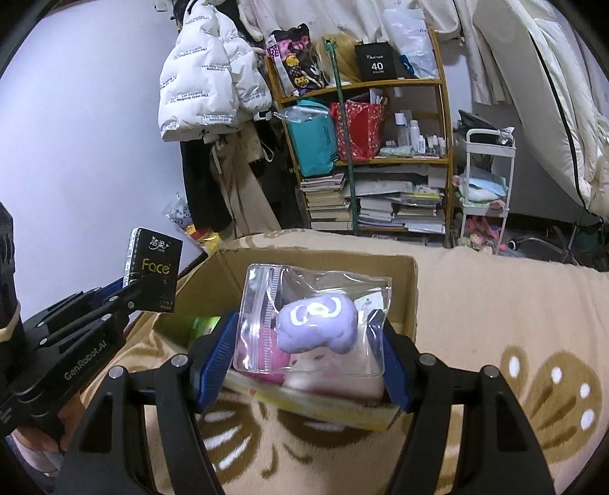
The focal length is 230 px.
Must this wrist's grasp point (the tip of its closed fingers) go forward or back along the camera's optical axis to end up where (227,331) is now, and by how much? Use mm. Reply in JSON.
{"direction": "back", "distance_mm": 33}

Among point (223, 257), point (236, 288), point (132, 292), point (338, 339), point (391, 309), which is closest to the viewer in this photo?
point (338, 339)

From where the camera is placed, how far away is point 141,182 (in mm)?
935

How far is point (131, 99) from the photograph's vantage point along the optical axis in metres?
0.760

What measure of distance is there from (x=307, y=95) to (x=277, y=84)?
0.469 ft

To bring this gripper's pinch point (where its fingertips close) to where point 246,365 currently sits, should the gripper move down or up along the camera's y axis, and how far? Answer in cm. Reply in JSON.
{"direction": "down", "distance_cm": 2.3}

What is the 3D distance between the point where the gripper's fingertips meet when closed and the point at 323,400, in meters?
0.060

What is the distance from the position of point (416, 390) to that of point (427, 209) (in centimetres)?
104.7

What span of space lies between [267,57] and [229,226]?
2.697 ft

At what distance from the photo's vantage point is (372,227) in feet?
3.423

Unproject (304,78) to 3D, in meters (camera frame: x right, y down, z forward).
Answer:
(0.002, -0.718, 0.776)

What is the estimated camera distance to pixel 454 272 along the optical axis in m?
0.324

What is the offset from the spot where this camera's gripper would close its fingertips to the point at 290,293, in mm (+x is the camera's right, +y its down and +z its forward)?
(-9, -13, 3)

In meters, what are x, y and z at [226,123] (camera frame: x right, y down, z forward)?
(-0.270, -0.452, 0.700)

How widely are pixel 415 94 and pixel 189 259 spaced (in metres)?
1.487

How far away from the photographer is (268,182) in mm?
1136

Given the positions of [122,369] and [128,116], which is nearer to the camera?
[122,369]

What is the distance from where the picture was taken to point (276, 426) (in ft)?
0.674

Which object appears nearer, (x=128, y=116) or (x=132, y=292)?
(x=132, y=292)

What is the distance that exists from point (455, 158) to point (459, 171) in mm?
60

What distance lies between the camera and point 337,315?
111mm

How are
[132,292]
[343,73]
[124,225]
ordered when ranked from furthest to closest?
[124,225] > [343,73] > [132,292]

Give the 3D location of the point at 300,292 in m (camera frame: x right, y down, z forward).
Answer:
(-0.002, 0.023, 0.134)

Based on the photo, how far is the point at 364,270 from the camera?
0.240m

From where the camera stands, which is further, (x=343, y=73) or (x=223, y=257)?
(x=343, y=73)

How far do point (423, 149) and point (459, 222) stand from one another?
0.365 meters

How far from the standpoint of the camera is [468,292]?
0.283m
